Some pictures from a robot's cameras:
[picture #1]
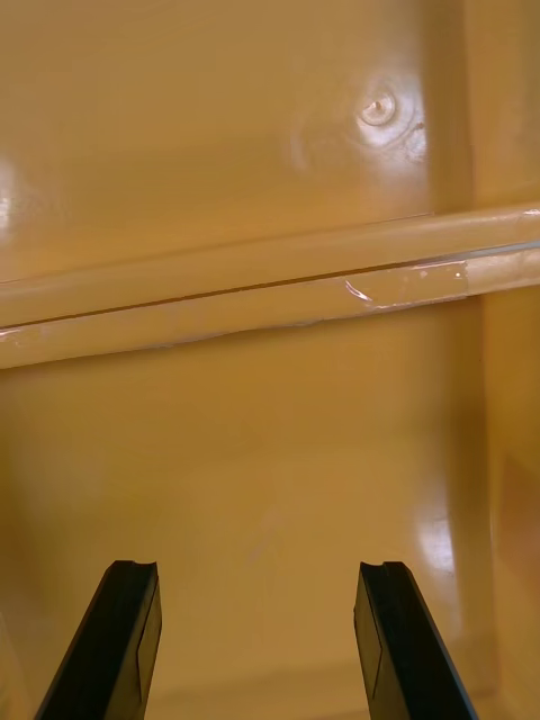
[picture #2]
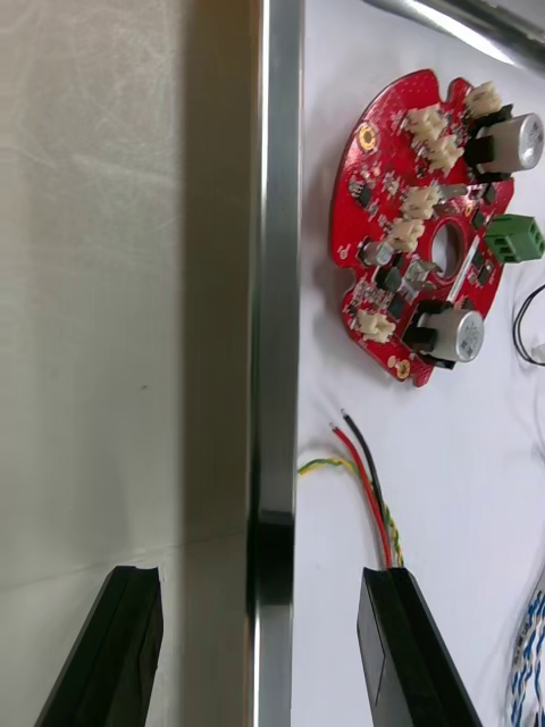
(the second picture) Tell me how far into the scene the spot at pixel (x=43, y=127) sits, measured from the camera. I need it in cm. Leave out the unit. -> 9.9
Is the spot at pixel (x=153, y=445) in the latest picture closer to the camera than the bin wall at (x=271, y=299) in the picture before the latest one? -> Yes
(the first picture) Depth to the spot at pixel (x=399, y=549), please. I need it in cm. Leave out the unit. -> 26.9
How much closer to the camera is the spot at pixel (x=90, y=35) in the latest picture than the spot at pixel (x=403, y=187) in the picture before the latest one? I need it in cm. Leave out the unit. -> 12.7
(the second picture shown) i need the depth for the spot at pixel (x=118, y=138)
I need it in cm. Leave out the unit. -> 10.7
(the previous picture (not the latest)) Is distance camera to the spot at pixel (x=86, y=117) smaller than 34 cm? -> Yes
